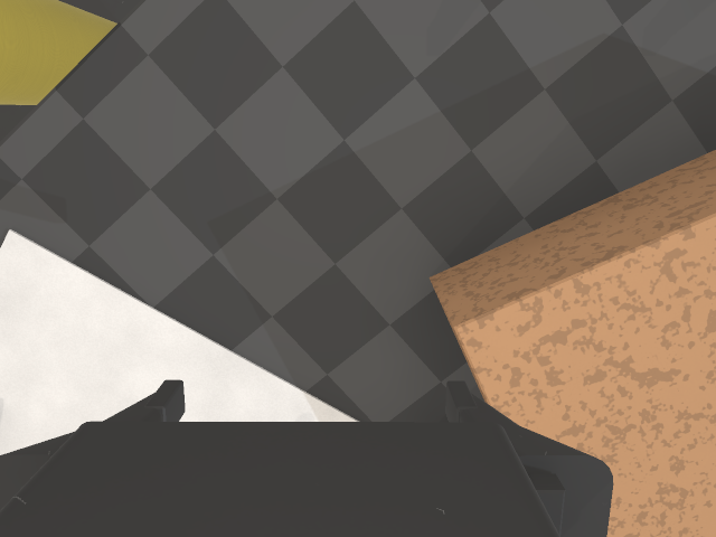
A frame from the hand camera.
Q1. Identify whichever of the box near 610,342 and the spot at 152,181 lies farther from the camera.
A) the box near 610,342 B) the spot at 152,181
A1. B

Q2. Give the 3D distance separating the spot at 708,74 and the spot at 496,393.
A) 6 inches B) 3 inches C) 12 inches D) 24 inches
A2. A

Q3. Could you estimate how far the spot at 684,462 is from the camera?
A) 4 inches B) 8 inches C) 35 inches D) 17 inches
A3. B

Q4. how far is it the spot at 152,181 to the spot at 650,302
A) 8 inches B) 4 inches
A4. A

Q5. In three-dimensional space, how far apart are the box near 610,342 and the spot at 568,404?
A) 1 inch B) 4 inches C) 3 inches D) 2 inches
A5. A

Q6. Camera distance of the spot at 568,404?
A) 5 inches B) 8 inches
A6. B

